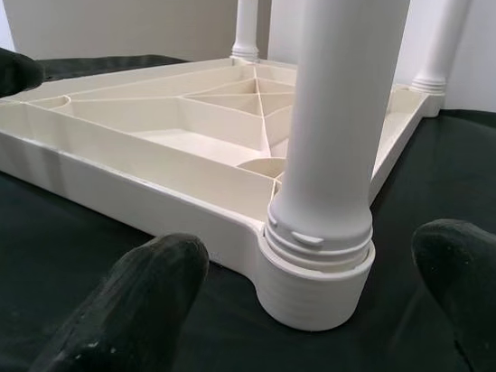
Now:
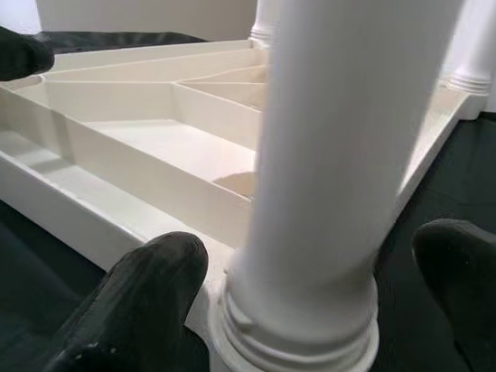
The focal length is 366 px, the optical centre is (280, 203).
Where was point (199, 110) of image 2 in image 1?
[204, 118]
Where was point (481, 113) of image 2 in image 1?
[441, 110]
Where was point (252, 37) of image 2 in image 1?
[233, 55]
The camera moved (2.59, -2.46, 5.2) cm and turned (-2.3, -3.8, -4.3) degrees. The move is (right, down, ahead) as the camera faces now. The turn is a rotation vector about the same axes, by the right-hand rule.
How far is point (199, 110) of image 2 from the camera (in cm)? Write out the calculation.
In image 1: (204, 118)
Lens distortion: small
Without the rotation = (204, 118) rotated by (2.3, 3.8, 4.3) degrees = (235, 99)
Parallax in x = 235 - 199 = 36 px
Pixels from centre = 235 - 280 = -45 px
Depth = (focal length * move right - pixels from centre * move ahead) / parallax = (366 * 2.59 - (-45) * 5.2) / 36 = (947.94 - (-234)) / 36 = 1181.94 / 36 = 32.8 cm
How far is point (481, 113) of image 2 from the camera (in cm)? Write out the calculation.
In image 1: (441, 110)
Lens distortion: small
Without the rotation = (441, 110) rotated by (2.3, 3.8, 4.3) degrees = (480, 105)
Parallax in y = 105 - 113 = -8 px, too small to triangulate
Depth ≈ 51.4 cm
